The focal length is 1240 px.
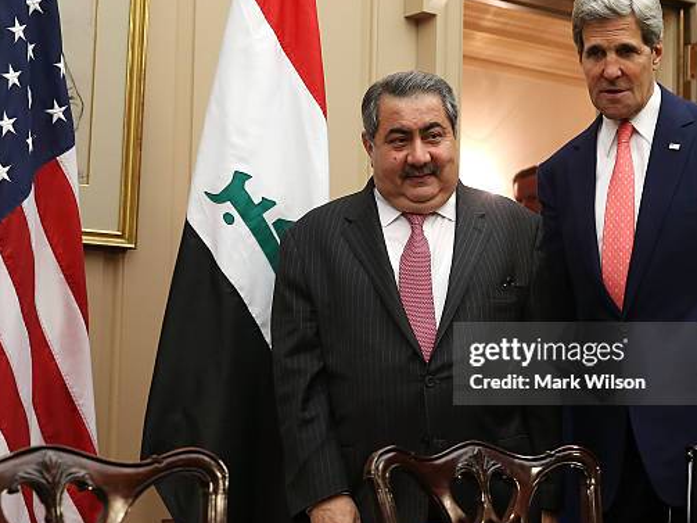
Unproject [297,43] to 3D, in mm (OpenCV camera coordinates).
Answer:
(-132, -560, 3186)

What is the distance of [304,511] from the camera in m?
2.54

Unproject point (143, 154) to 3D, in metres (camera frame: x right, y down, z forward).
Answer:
(-0.56, -0.29, 3.42)

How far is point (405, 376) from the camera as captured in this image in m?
2.55

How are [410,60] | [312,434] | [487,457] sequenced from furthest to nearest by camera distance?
1. [410,60]
2. [312,434]
3. [487,457]

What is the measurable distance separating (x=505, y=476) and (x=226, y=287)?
42.8 inches

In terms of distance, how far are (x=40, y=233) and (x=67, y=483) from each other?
1165 mm

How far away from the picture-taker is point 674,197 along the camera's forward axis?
2.63 metres

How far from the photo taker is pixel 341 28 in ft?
12.6

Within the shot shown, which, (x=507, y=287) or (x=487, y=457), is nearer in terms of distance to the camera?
(x=487, y=457)

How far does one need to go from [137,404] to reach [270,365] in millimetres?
555

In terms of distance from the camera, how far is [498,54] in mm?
8059

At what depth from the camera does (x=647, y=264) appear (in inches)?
103

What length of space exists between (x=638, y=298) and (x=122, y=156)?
4.83ft

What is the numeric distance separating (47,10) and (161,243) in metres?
0.78

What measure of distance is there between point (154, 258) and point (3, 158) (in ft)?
2.43

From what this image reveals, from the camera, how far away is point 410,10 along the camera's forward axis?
3933 millimetres

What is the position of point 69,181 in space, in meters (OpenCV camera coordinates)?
(-0.65, -0.19, 2.91)

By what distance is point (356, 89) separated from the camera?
3.83 m

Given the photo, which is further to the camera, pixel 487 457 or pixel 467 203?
pixel 467 203

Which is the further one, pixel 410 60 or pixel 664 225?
pixel 410 60

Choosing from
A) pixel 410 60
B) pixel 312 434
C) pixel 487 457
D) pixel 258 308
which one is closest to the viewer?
pixel 487 457

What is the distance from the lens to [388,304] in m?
2.58
